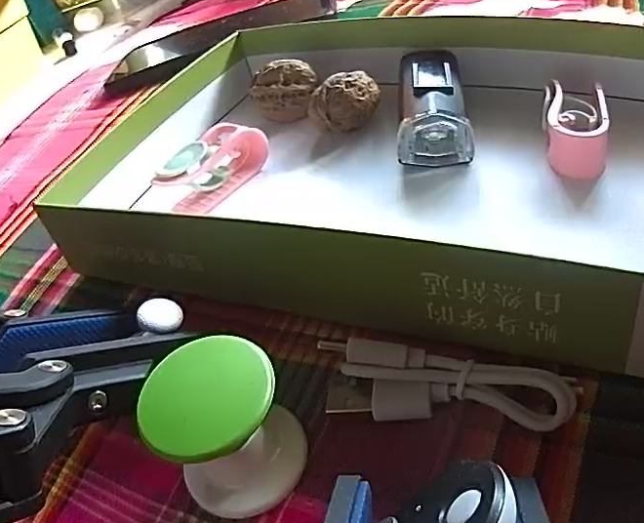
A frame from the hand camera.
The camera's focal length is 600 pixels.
**Question:** Between the spot at 248,139 and the spot at 582,115, what's closest to the camera?
**Answer:** the spot at 582,115

**Question:** Quick check: how far is the spot at 582,115 from the spot at 317,113?
**Answer:** 10.3 cm

**Question:** Does the spot at 317,113 appear closer to the camera than the spot at 256,20 in this picture? Answer yes or no.
**Answer:** yes

**Question:** how much deeper in the frame is the spot at 27,122 than the spot at 194,100
**Answer:** 13.8 cm

**Question:** Could you estimate how far the spot at 183,59 is from the camera?
**Answer:** 36.8 cm

